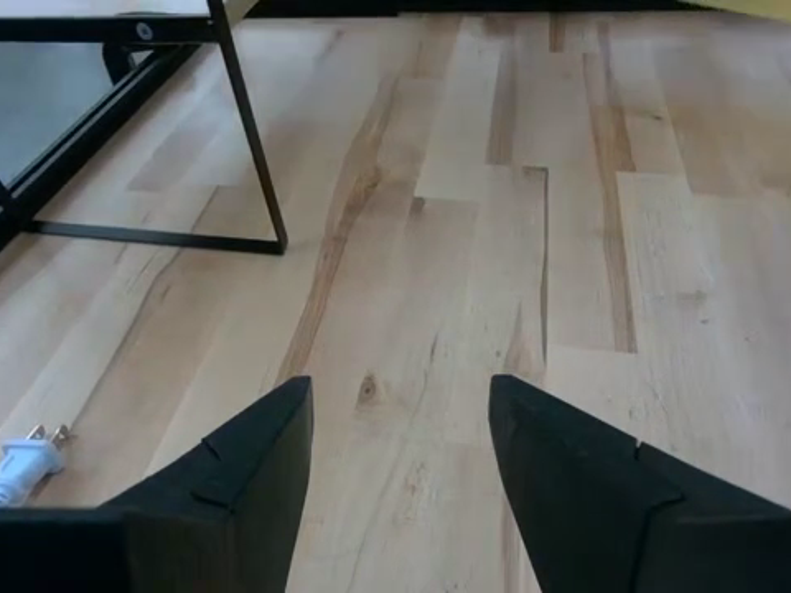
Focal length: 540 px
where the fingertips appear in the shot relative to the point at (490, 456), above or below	above
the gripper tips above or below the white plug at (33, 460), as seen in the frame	above
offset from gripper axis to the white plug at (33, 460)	left: 6.0 inches, down: 3.6 inches
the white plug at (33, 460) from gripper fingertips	8.0 inches
